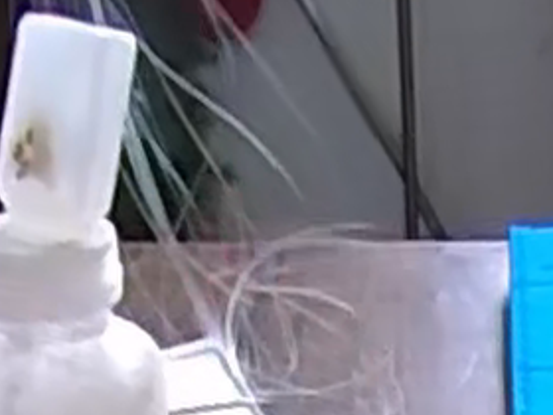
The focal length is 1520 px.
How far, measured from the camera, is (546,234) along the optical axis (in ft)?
2.195

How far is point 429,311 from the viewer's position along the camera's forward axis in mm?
669

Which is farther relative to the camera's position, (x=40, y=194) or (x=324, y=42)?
(x=324, y=42)

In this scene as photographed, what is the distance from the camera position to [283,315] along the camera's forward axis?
0.652 meters

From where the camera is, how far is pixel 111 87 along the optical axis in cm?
41.4

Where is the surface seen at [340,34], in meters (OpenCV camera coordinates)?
(0.079, -0.211, 1.875)

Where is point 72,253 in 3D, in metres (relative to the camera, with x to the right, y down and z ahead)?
(-0.054, 0.012, 0.412)

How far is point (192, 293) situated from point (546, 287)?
18.0 cm

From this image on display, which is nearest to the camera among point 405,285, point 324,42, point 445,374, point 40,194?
point 40,194

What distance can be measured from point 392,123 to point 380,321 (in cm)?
134.0

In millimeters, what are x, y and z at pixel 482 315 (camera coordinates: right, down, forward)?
(91, 47, 667)

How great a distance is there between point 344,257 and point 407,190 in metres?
1.390

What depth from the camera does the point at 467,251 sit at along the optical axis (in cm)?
73.3

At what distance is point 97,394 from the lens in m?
0.419

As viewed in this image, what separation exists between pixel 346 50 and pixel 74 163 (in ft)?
4.880

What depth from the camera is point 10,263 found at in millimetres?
408

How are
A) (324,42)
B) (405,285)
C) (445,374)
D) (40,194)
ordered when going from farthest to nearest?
(324,42) > (405,285) > (445,374) > (40,194)

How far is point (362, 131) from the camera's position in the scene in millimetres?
1975

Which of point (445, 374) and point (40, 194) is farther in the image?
point (445, 374)

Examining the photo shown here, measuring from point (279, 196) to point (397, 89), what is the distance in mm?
219

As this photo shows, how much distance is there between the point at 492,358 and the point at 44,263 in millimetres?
276

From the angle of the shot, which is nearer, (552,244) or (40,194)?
(40,194)

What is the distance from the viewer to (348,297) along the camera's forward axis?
2.216 ft
